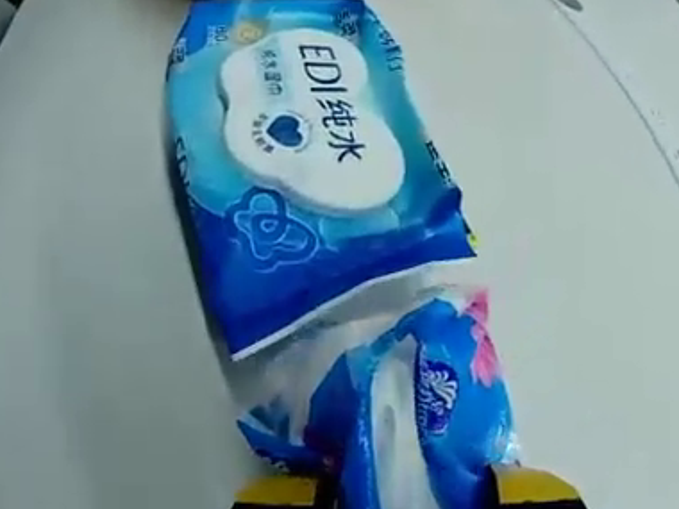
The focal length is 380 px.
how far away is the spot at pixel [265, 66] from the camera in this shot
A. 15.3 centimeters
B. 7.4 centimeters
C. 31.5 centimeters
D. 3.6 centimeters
A.
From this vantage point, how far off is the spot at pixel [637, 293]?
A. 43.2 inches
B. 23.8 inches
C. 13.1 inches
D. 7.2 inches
D.
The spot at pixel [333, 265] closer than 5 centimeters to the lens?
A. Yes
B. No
B.
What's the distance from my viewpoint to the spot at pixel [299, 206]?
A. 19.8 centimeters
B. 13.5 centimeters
B.
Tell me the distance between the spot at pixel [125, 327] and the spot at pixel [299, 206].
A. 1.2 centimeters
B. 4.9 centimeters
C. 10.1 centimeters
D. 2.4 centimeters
C.
